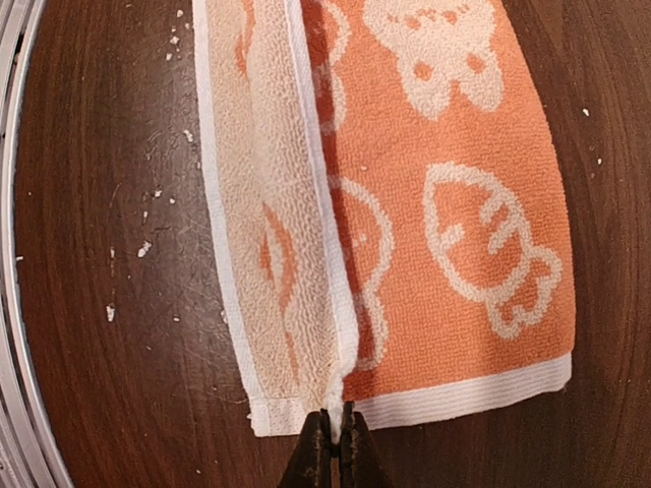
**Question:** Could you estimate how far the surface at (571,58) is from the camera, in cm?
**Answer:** Roughly 11.1 cm.

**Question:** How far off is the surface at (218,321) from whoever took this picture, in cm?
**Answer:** Roughly 11.8 cm.

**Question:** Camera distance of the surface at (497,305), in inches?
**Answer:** Roughly 4.2 in.

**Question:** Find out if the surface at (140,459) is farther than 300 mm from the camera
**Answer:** No.

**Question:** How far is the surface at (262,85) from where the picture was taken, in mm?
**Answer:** Roughly 113 mm.

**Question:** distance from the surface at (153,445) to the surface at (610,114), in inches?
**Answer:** Roughly 9.8 in.

